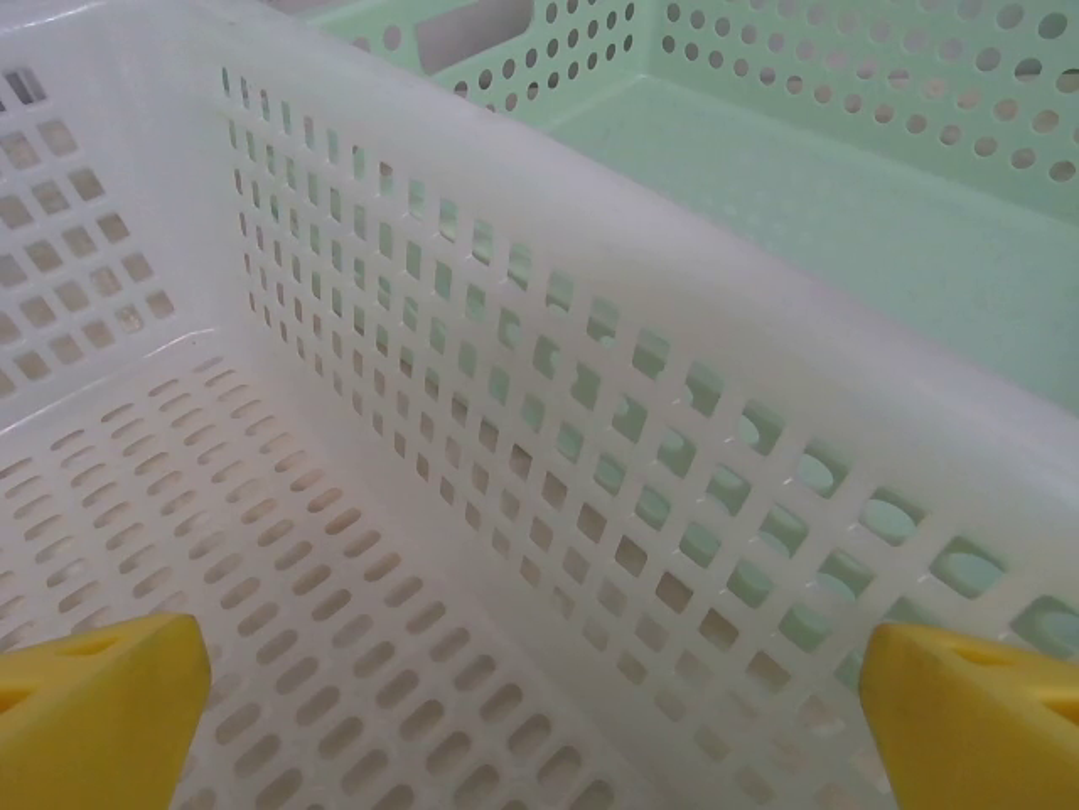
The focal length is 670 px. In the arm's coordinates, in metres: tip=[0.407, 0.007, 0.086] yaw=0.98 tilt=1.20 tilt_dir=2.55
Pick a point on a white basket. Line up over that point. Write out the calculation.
White basket: pixel (499, 557)
Where the gripper would land: (529, 779)
Error right in the image ≈ -0.008 m
Error up in the image ≈ 0.050 m
Image right, in the arm's axes = (cos(yaw), sin(yaw)) = (cos(0.98), sin(0.98)) = (0.557, 0.830)
Image up, in the arm's axes = (-sin(yaw), cos(yaw)) = (-0.830, 0.557)
Move = error right * image right + error up * image up = -0.008 * (0.557, 0.830) + 0.050 * (-0.830, 0.557) = (-0.046, 0.021) m
New position = tip + move = (0.407, 0.007) + (-0.046, 0.021) = (0.361, 0.028) m
Distance to move = sqrt((-0.046)^2 + 0.021^2) = 0.051 m
Lined up to begin with (within 0.02 m)? 0.051 >= 0.02, so no
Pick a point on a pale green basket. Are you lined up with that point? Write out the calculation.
Pale green basket: pixel (885, 142)
Where the gripper would land: (529, 779)
Error right in the image ≈ 0.167 m
Error up in the image ≈ 0.268 m
Image right, in the arm's axes = (cos(yaw), sin(yaw)) = (cos(0.98), sin(0.98)) = (0.557, 0.830)
Image up, in the arm's axes = (-sin(yaw), cos(yaw)) = (-0.830, 0.557)
Move = error right * image right + error up * image up = 0.167 * (0.557, 0.830) + 0.268 * (-0.830, 0.557) = (-0.129, 0.288) m
New position = tip + move = (0.407, 0.007) + (-0.129, 0.288) = (0.278, 0.295) m
Distance to move = sqrt((-0.129)^2 + 0.288^2) = 0.316 m
Lined up (within 0.02 m)? 0.316 >= 0.02, so no
